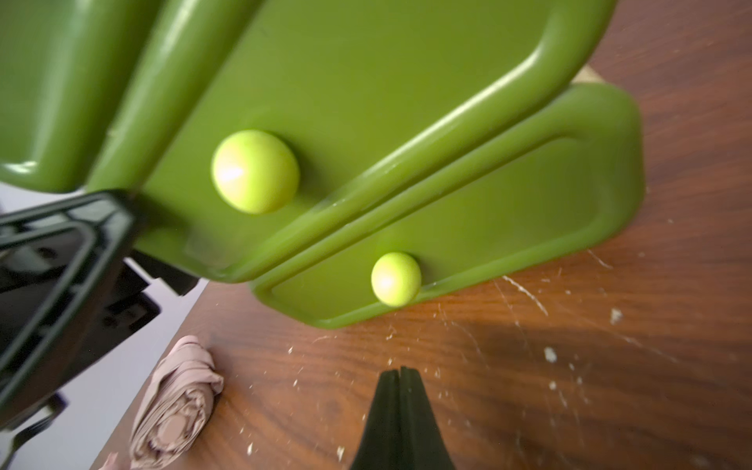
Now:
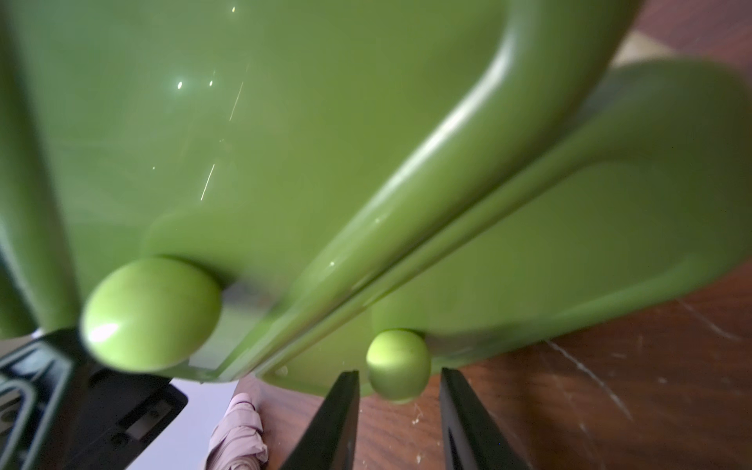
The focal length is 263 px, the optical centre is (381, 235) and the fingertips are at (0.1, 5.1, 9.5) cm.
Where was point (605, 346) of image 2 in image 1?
[538, 275]
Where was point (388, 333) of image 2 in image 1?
[392, 254]
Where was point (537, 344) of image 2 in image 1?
[496, 277]
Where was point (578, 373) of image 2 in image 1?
[518, 292]
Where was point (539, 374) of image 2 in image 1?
[492, 295]
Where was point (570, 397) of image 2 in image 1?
[511, 307]
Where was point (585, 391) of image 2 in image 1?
[521, 302]
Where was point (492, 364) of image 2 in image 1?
[459, 292]
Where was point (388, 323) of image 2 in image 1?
[392, 246]
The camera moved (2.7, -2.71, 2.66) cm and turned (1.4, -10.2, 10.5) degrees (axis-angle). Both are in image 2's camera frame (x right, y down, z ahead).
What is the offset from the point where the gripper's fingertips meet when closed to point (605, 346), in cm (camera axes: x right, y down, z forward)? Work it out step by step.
Match in image 1: (538, 275)
Lens distortion: small
Without the rotation = (538, 275) rotated by (-1.4, 10.2, -10.5) degrees = (617, 249)
Parallax in y = 249 − 346 = -97 px
Pixels from centre = 249 − 235 = 14 px
Depth = (focal length × move down − pixels from centre × move ahead) ÷ parallax = (263 × (-2.71) − 14 × 2.66) ÷ (-97) = (-712.73 − 37.24) ÷ (-97) = -749.97 ÷ (-97) = 7.7 cm
Right of the camera ≈ 6.6 cm
Down from the camera ≈ 3.0 cm
From the fingertips = (right, down, depth) − fingertips = (6.6, 3.0, 7.7) − (0.1, 5.1, 9.5) = (6.5, -2.1, -1.8) cm
Is that point where the fingertips would close? no
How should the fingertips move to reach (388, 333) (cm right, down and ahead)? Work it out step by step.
Match in image 1: (392, 254)
Lens distortion: small
Without the rotation = (392, 254) rotated by (-1.4, 10.2, -10.5) degrees = (444, 254)
Parallax in y = 254 − 333 = -79 px
Pixels from centre = 254 − 235 = 19 px
Depth = (focal length × move down − pixels from centre × move ahead) ÷ parallax = (263 × (-2.71) − 19 × 2.66) ÷ (-79) = (-712.73 − 50.54) ÷ (-79) = -763.27 ÷ (-79) = 9.7 cm
Right of the camera ≈ 0.3 cm
Down from the camera ≈ 3.4 cm
From the fingertips = (right, down, depth) − fingertips = (0.3, 3.4, 9.7) − (0.1, 5.1, 9.5) = (0.2, -1.7, 0.2) cm
Is that point where the fingertips would close? maybe
